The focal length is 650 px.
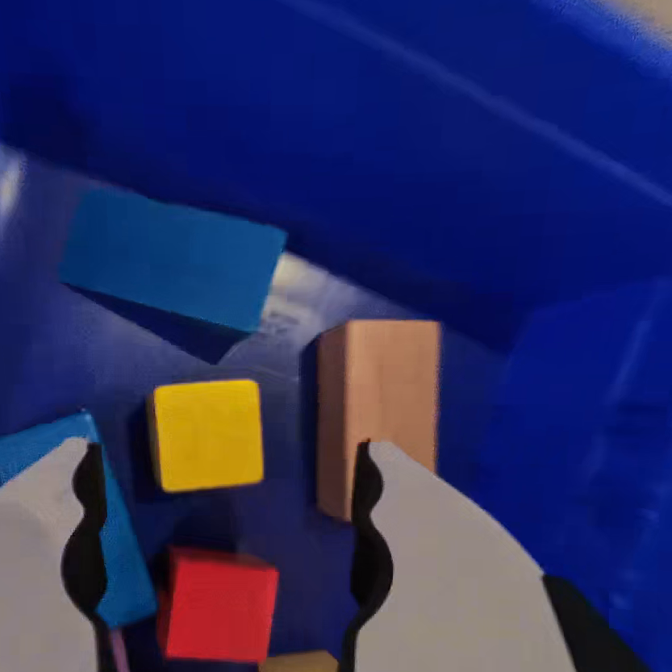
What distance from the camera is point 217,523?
0.675 ft

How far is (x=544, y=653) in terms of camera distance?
0.077 metres

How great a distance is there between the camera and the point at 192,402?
17.9 centimetres

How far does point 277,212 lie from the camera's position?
8.89 inches

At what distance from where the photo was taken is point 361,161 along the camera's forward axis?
19.5cm

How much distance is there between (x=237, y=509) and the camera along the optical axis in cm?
20.9
